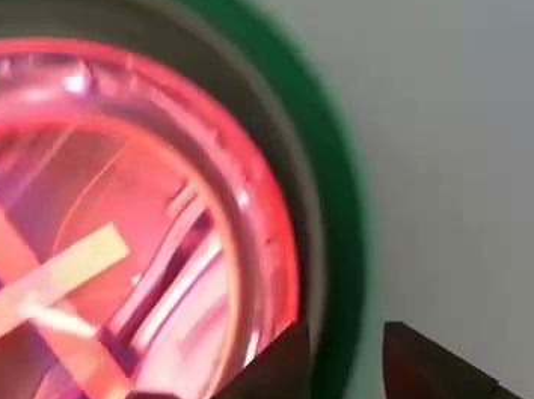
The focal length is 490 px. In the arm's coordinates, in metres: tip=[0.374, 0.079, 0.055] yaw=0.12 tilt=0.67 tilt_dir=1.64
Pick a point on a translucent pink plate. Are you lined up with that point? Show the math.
Translucent pink plate: at (39, 283)
Going straight down, the gripper lands at: (324, 365)
Offset right in the picture ≈ -0.080 m
Offset up in the picture ≈ 0.018 m
Picture right, in the arm's axes = (cos(yaw), sin(yaw)) = (cos(0.12), sin(0.12)) = (0.993, 0.120)
Picture up, in the arm's axes = (-sin(yaw), cos(yaw)) = (-0.120, 0.993)
Move = offset right · picture right + offset up · picture up = -0.080 · (0.993, 0.120) + 0.018 · (-0.120, 0.993) = (-0.082, 0.008) m
New position = tip + move = (0.374, 0.079) + (-0.082, 0.008) = (0.292, 0.087) m
Length of the move = √((-0.082)² + 0.008²) = 0.082 m
Lined up (within 0.02 m)? 0.082 ≥ 0.02, so no
